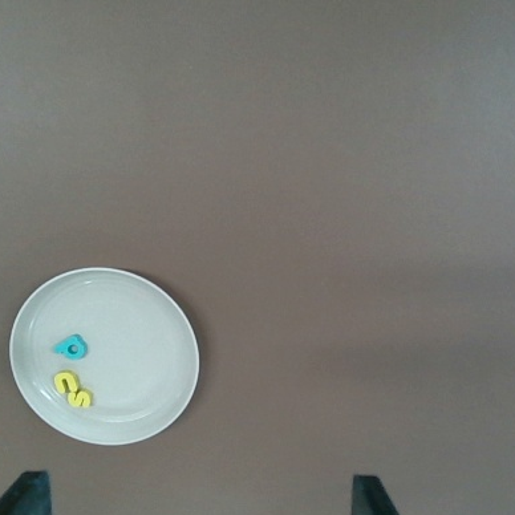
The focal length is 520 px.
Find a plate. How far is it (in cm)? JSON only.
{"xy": [101, 324], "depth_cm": 54.8}
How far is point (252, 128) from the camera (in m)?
0.500
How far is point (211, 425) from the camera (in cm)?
58.2
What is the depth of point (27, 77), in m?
0.488
